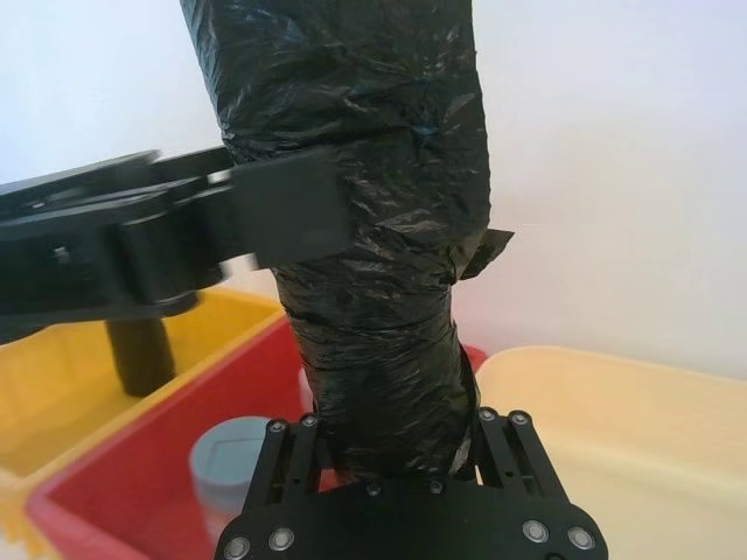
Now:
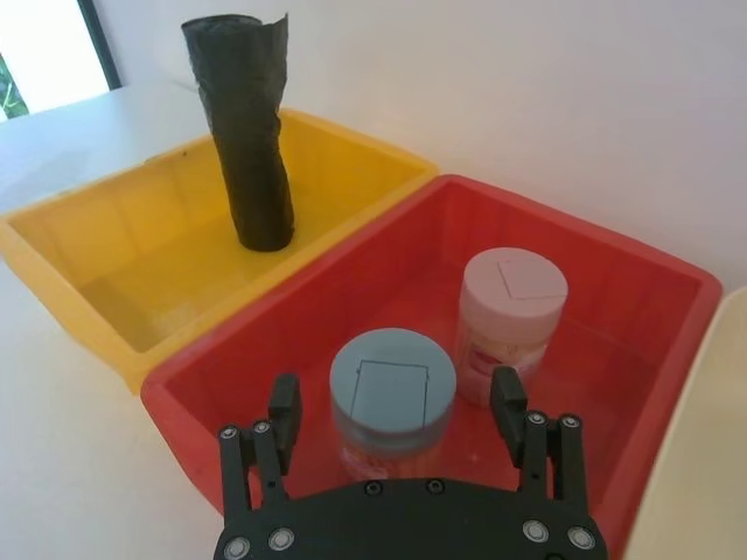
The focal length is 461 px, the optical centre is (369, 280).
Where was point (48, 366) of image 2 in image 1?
out of view
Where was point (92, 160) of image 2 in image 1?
out of view
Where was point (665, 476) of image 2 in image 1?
hidden
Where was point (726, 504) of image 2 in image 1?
hidden
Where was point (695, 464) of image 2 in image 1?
hidden
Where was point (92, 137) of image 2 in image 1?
out of view
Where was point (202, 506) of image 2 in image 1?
out of view
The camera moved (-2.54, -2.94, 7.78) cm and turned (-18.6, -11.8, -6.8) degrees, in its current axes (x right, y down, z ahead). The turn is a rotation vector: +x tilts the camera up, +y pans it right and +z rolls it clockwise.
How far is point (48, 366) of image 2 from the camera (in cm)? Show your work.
In image 1: out of view, so can't triangulate
Estimated depth ~ 27.0 cm
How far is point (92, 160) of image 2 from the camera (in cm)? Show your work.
In image 1: out of view, so can't triangulate
Estimated depth ~ 46.9 cm
